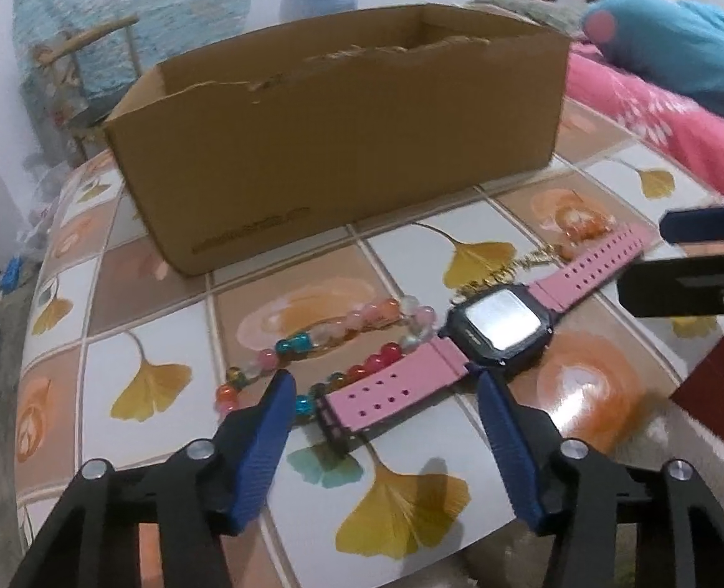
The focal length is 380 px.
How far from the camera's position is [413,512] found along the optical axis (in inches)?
4.93

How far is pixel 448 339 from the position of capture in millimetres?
163

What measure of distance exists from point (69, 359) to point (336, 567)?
0.687 ft

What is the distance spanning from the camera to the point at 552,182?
0.251 meters

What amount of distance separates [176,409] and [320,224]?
0.138 m

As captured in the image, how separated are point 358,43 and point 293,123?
0.209 meters

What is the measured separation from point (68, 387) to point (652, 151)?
1.629 feet

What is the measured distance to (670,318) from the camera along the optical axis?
0.158 meters

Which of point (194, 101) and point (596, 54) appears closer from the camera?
point (194, 101)

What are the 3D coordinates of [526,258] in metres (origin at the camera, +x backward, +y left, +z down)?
(-0.205, -0.094, -0.020)

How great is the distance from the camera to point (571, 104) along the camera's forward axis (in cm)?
32.6

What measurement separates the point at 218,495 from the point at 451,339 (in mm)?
119

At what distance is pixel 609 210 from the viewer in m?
0.225

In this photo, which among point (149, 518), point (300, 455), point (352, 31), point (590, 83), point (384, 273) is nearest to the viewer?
point (149, 518)

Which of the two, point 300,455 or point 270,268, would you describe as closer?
point 300,455

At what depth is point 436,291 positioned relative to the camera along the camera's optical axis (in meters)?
0.199

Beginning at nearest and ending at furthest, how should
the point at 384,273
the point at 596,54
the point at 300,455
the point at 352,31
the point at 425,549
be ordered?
1. the point at 425,549
2. the point at 300,455
3. the point at 384,273
4. the point at 352,31
5. the point at 596,54

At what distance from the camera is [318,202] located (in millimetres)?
221

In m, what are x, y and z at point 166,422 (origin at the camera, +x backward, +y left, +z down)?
(-0.165, 0.098, 0.064)

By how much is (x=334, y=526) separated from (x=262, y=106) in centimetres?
18.9

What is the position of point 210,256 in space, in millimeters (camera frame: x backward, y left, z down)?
(-220, 93, -22)

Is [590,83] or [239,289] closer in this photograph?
[239,289]

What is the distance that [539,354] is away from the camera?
0.509 ft
